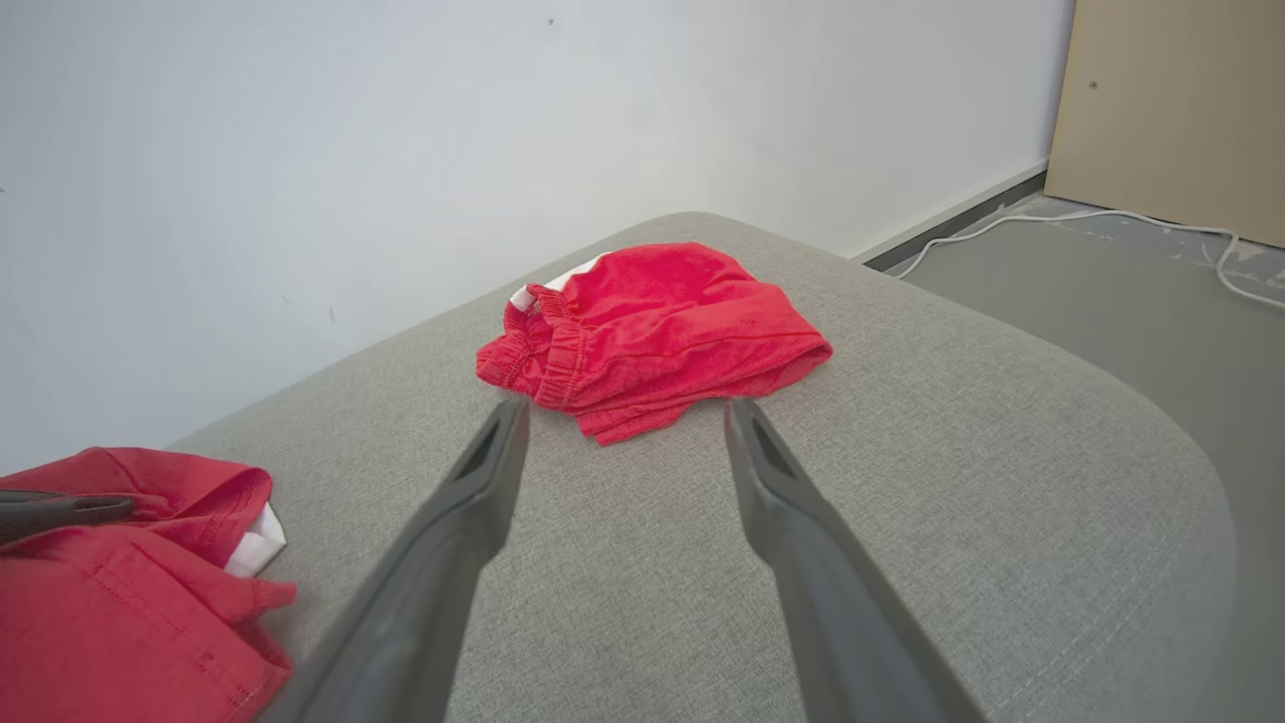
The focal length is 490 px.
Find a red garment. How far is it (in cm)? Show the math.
Position in the image: (663, 332)
Edges: (494, 385), (783, 293)
Size in pixels = √((783 - 494)² + (385 - 293)²) = 303 px
Real size ≈ 16.9 cm
Distance = focal length × real size / size in pixels = 490 × 16.9 / 303 = 27.3 cm
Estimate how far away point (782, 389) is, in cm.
26.9
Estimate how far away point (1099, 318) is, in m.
0.726
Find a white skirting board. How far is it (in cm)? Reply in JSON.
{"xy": [885, 244], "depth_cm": 90.0}
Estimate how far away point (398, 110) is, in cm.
51.5
